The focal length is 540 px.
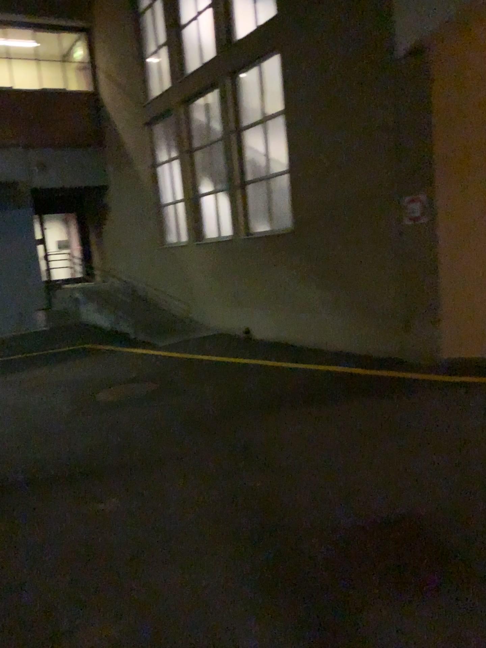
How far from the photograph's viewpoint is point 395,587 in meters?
2.38

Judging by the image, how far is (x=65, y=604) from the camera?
2.48 m

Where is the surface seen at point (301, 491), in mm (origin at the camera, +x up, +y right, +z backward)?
(-1112, 379, -3418)

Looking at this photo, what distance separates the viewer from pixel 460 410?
4.61m

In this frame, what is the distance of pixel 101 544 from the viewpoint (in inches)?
119

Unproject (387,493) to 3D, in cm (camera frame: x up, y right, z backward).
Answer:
(-108, 89, -327)

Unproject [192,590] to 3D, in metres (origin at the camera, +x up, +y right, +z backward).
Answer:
(-1.27, -0.23, -2.49)

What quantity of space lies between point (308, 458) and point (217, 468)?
2.21 ft

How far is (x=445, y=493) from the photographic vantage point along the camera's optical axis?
3.21m

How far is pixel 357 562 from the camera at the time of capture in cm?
260

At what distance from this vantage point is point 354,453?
3934 millimetres

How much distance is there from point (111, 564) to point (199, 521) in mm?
569

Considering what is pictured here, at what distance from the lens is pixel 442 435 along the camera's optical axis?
4.10 meters

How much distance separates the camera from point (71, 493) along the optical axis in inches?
148
